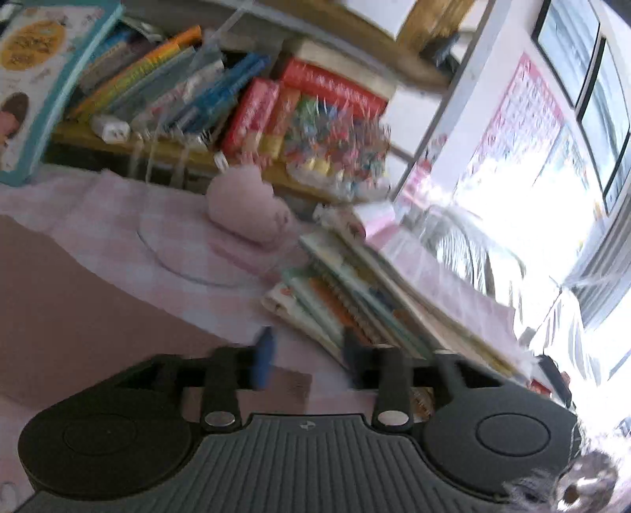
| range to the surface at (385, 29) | 12.5 in |
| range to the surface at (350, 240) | 10.7 in |
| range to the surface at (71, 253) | 7.7 in |
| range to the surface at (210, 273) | 10.6 in |
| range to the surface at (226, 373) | 3.0 in |
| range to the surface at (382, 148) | 19.0 in |
